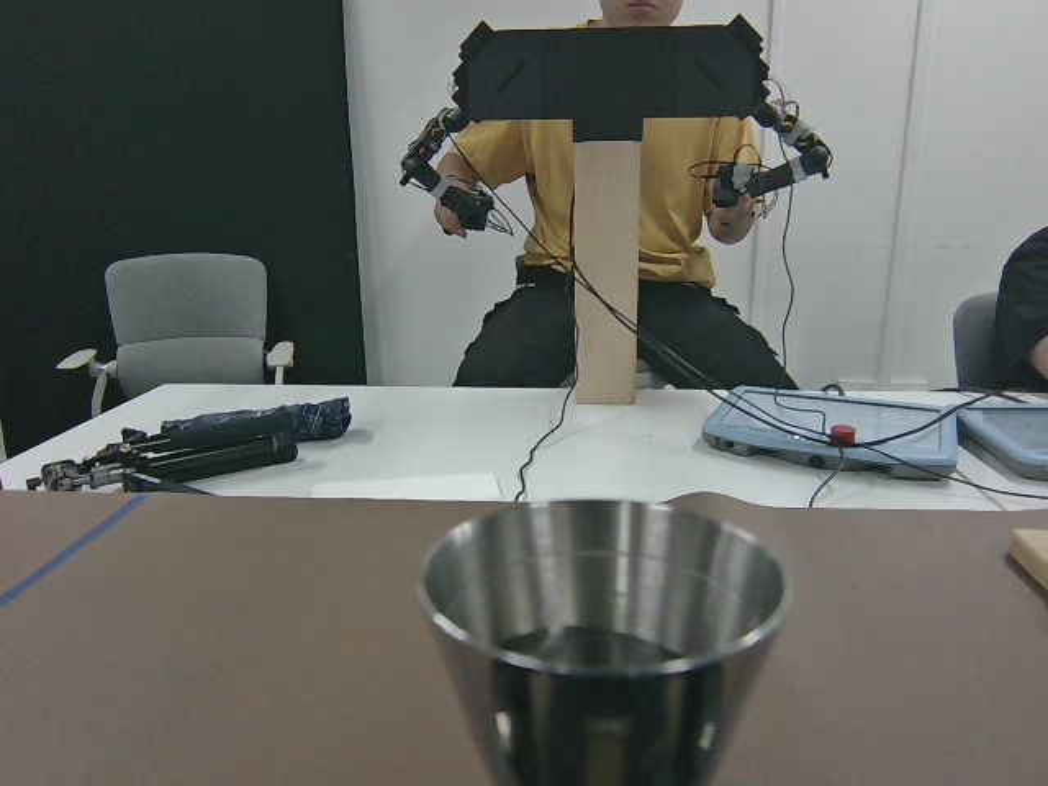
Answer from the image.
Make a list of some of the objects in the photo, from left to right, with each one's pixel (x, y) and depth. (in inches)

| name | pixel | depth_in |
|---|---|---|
| black tripod | [140, 460] | 33.3 |
| gray office chair | [185, 318] | 87.6 |
| white paper sheet | [472, 487] | 34.4 |
| wooden post | [606, 172] | 43.5 |
| blue plastic case | [790, 426] | 36.9 |
| gray office chair | [975, 318] | 55.3 |
| blue plastic case | [1016, 434] | 37.1 |

